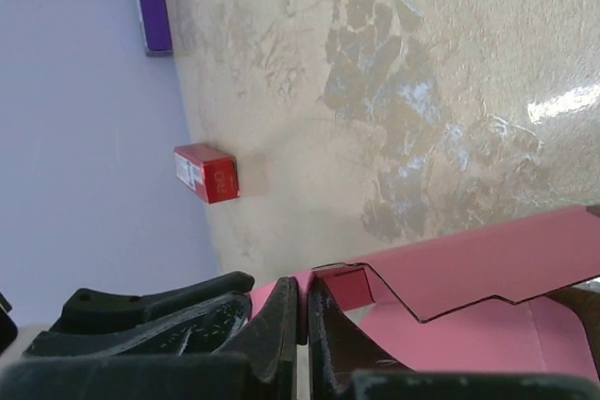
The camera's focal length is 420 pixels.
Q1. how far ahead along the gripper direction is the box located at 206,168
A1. around 27.6 centimetres

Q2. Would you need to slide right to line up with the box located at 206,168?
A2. no

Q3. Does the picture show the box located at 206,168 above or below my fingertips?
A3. above

